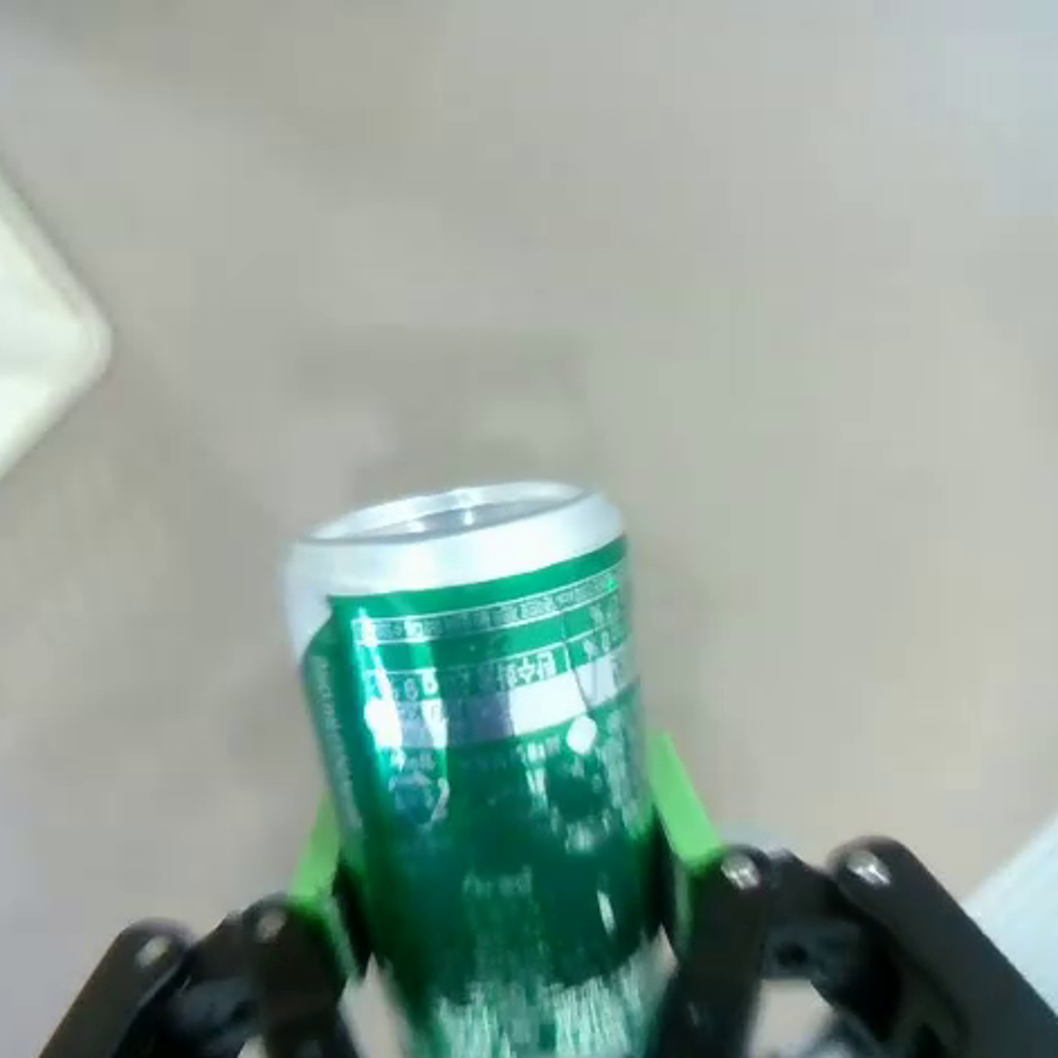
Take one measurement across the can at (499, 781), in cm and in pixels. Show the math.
Actual size ≈ 4.5 cm
Edges: (333, 798), (641, 767)
Apparent size = sqrt((641 - 333)^2 + (798 - 767)^2) = 310 px
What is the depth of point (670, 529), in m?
0.250
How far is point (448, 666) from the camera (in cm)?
10.3
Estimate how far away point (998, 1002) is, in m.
0.072
